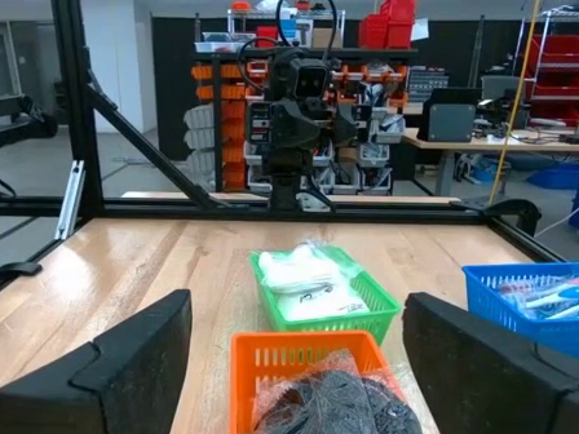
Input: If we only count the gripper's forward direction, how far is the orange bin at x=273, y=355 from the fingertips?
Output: Estimated 0.190 m.
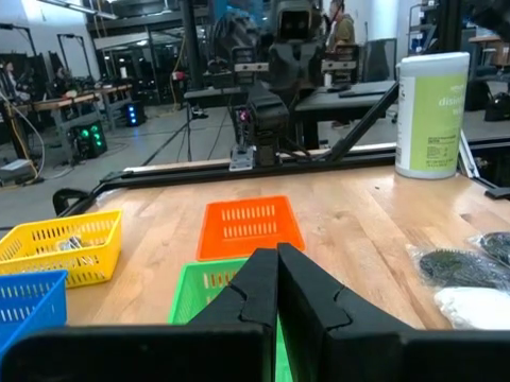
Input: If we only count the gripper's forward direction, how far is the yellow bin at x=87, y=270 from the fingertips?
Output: Estimated 0.265 m.
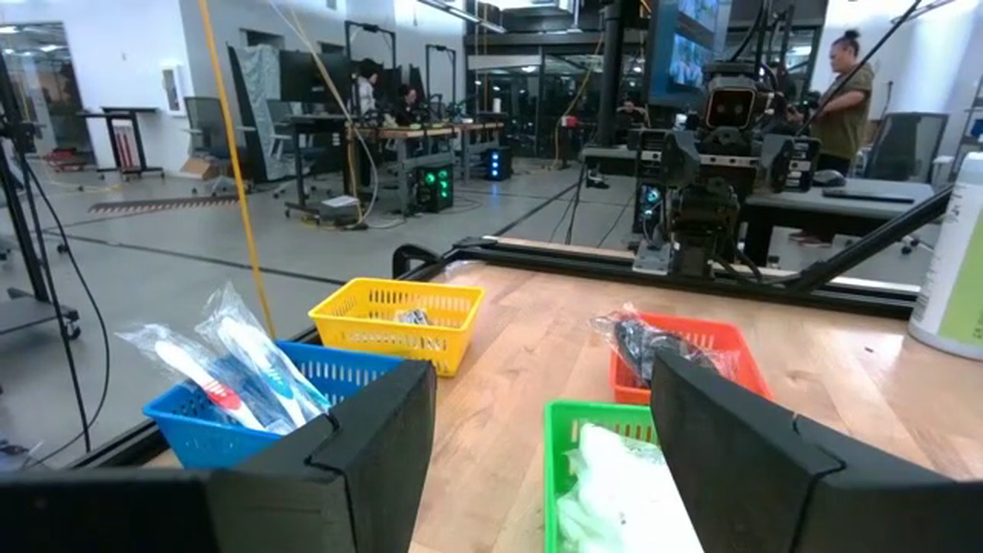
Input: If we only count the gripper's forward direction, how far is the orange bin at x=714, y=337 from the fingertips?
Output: Estimated 0.318 m.
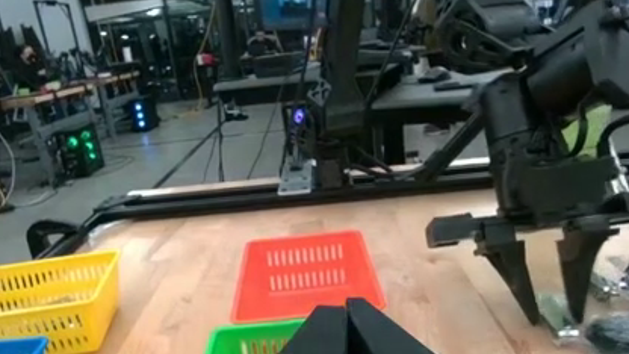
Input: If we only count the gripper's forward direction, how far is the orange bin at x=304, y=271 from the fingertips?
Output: Estimated 0.349 m.
